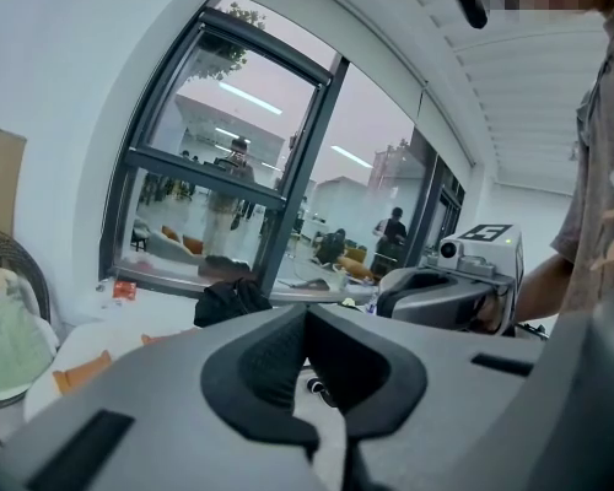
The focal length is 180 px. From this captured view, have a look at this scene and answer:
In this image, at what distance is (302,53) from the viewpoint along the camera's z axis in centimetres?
75.1

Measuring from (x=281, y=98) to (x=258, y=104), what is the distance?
14.7 centimetres

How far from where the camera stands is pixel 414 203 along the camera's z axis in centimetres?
185.9

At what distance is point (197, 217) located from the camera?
37.74 inches

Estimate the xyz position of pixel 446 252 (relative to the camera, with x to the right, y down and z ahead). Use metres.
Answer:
(0.157, 0.012, 0.183)

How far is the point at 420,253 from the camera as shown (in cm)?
196.6

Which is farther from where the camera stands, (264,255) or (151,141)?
(264,255)

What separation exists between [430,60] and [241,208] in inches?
77.26

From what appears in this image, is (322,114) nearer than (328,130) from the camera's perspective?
Yes

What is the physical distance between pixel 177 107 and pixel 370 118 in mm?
1281

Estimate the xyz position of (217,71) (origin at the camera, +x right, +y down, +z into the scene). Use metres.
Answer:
(-0.474, -0.884, 0.651)

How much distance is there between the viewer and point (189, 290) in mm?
950

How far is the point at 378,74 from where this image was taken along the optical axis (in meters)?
0.93

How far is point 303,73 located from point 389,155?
0.98 m

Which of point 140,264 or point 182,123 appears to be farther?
point 140,264

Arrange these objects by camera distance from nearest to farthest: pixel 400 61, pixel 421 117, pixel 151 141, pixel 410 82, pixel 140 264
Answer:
pixel 151 141 → pixel 140 264 → pixel 400 61 → pixel 410 82 → pixel 421 117

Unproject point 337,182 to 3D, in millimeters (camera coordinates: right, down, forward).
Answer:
(213, -441, 1233)

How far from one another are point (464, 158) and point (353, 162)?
2088 mm

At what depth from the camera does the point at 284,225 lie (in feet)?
3.42

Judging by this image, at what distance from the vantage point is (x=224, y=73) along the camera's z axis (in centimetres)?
66.7

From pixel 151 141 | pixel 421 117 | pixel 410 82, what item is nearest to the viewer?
pixel 151 141

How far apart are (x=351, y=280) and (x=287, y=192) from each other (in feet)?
3.59

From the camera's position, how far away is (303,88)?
87.5cm
